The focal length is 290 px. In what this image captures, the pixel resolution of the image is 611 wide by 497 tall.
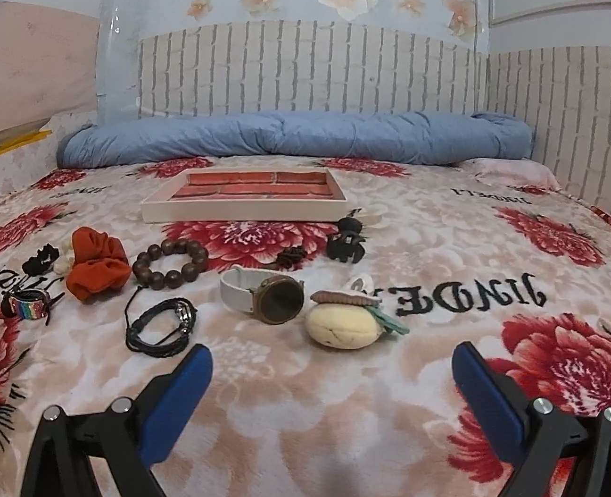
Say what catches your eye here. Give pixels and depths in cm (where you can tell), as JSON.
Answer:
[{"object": "shallow tray", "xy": [245, 211], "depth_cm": 42.4}, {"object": "white-strap watch", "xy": [264, 296], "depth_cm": 23.2}, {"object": "black cord bracelet", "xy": [161, 327]}, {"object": "orange scrunchie", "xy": [97, 263], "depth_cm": 23.8}, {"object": "yellow plush charm", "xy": [344, 324], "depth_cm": 18.5}, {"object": "rolled blue quilt", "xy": [293, 138], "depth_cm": 92.7}]

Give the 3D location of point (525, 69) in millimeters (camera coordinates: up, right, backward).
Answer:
(836, 967, -842)

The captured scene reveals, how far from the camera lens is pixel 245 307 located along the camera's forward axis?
241mm

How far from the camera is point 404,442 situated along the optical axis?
130 millimetres

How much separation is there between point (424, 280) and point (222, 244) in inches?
9.78

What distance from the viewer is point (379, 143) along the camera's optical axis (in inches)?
36.37

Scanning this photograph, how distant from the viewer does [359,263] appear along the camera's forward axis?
0.337 meters

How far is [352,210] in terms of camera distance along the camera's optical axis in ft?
1.645

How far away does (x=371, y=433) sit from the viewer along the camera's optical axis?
137mm

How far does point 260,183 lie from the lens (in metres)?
0.622

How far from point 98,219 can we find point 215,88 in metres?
1.051

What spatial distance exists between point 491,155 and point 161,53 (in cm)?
157.6

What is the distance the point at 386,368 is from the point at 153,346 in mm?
171

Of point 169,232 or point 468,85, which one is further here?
point 468,85

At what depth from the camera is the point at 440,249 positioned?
1.175 feet

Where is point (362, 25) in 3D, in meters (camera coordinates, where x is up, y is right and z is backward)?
(1.076, 0.245, -1.077)

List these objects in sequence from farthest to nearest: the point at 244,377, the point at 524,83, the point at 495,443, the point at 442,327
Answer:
the point at 524,83, the point at 442,327, the point at 244,377, the point at 495,443

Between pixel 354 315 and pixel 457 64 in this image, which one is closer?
pixel 354 315
